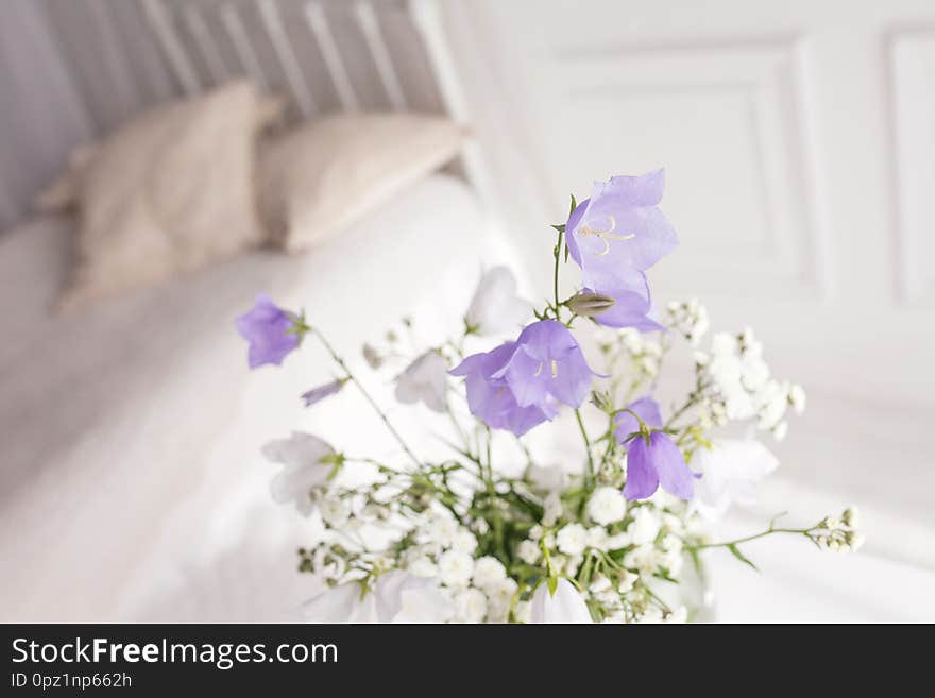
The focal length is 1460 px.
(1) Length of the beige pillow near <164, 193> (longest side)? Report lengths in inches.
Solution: 18.9 in
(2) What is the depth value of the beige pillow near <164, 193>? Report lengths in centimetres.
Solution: 241.6 cm
